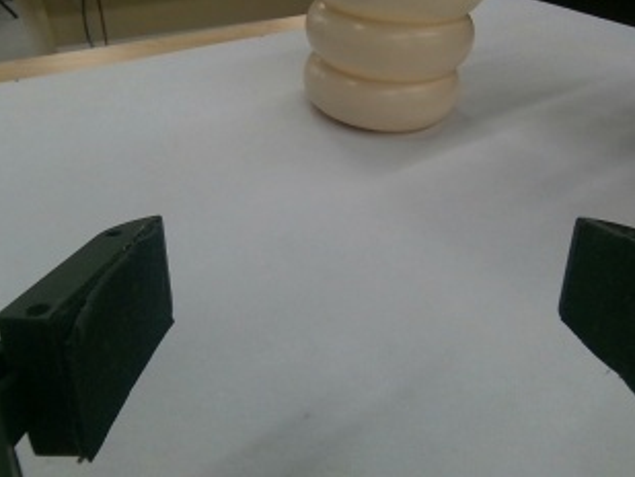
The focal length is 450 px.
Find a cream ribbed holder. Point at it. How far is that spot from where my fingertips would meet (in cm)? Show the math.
Where the fingertips would meet: pixel (356, 260), depth ≈ 11.4 cm
Cream ribbed holder: pixel (389, 29), depth ≈ 24.1 cm
Forward = object depth − fingertip depth = 24.1 − 11.4 = 12.7 cm
Right of the fingertips ≈ 2.9 cm
Down from the fingertips ≈ -11.6 cm
Total distance = √(forward² + right² + down²) = √(12.7² + 2.9² + (-11.6)²) = 17.4 cm
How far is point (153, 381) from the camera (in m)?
0.146
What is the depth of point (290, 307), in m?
0.174
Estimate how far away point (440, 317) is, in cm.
17.4
